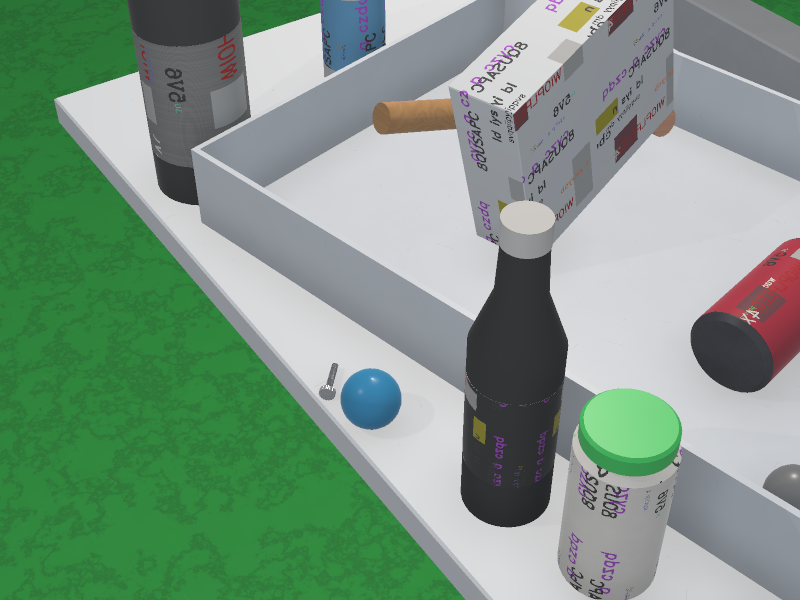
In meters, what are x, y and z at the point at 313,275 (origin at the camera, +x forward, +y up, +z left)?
(0.944, 0.019, 0.068)

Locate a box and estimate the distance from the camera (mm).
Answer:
(562, 104), 877 mm

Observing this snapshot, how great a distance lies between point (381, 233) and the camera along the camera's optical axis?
1.013 meters

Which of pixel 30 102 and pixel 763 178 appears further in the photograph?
pixel 30 102

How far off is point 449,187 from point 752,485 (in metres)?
0.437

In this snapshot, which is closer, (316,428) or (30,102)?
(316,428)

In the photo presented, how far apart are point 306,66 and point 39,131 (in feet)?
5.619

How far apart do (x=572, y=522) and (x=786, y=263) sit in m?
0.291

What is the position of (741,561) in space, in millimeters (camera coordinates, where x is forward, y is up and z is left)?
(753, -163, -213)

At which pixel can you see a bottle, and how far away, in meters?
(514,377), 0.695 meters

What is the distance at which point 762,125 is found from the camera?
1.063 m

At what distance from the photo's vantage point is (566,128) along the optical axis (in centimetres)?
89.8

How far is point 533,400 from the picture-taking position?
0.709 metres

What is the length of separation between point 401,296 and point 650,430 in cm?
25.6

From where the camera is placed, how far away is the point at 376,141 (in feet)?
3.660

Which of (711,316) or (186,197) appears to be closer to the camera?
(711,316)

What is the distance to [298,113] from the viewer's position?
105.1 cm

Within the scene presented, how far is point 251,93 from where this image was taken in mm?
1185

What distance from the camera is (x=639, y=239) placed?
1.005 m
